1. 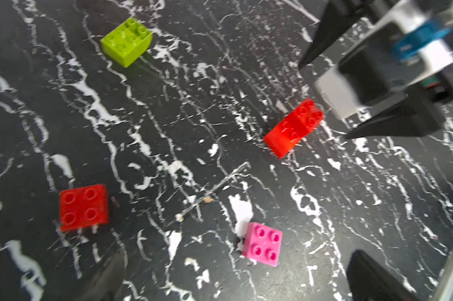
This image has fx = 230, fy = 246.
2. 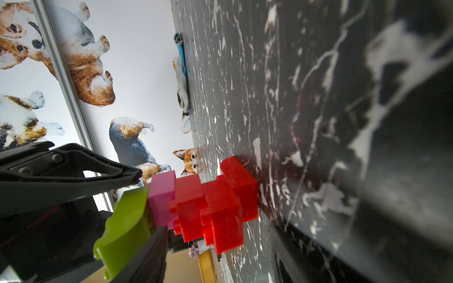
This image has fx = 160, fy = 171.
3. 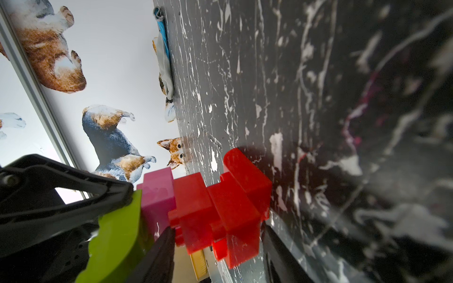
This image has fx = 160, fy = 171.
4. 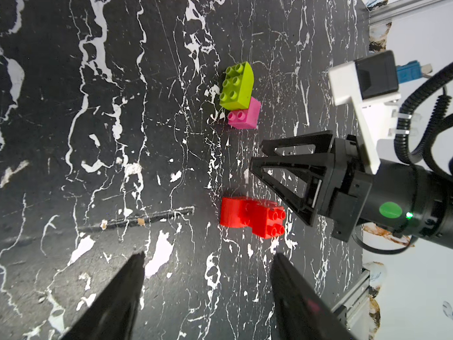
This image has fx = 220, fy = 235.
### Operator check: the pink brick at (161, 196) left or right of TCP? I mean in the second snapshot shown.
left

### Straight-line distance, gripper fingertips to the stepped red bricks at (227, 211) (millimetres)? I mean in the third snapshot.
20 mm

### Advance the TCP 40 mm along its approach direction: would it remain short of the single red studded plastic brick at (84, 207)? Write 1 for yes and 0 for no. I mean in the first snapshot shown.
1

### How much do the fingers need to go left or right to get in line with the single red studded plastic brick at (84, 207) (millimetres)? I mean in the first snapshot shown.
left 133 mm

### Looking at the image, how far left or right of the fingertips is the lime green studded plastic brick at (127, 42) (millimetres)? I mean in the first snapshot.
left 126 mm

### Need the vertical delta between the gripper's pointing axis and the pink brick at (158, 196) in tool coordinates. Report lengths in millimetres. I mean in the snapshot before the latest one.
up 17 mm

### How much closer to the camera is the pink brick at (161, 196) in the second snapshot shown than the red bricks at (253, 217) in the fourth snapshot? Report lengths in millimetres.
147 mm

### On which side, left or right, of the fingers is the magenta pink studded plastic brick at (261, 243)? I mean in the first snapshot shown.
right

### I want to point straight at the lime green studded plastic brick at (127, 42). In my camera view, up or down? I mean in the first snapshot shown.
up

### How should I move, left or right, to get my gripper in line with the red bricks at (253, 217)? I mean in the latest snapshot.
right

